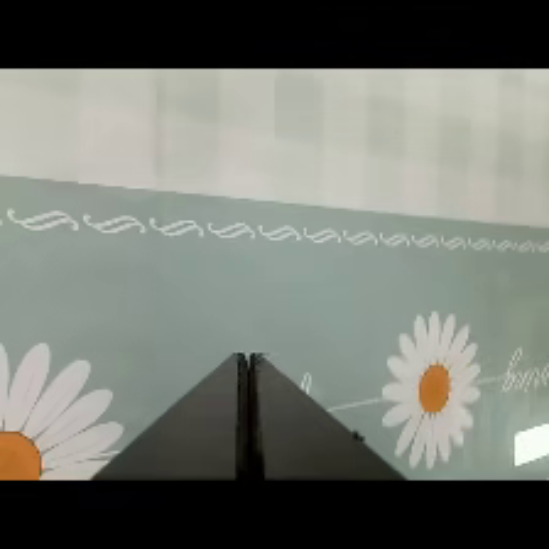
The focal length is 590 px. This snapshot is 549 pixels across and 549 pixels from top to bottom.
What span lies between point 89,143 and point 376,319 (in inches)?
8.84

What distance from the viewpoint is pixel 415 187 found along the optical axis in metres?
0.425

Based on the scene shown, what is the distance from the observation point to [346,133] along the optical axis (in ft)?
1.257

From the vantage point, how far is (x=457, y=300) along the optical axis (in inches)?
18.10

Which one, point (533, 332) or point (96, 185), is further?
point (533, 332)

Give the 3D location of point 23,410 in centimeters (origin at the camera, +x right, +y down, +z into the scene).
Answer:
(-10.7, 5.8, 27.0)

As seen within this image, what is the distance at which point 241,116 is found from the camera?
0.334 m

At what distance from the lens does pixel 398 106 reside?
1.347ft

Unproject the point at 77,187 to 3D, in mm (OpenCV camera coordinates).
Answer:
(-85, -46, 281)

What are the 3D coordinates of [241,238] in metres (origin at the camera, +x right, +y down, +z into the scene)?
(-0.008, -0.026, 0.338)

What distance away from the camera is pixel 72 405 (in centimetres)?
28.4

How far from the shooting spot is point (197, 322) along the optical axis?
1.059 ft

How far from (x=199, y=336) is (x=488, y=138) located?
0.996ft

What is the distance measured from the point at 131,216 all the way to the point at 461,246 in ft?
0.909

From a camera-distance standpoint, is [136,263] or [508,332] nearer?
[136,263]

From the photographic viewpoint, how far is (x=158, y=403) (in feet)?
1.020

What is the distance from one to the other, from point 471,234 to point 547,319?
0.143 m

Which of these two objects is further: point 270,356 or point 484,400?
point 484,400

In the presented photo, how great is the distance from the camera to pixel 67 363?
282 mm

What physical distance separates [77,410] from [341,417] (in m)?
0.181

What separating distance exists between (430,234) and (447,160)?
0.059 meters
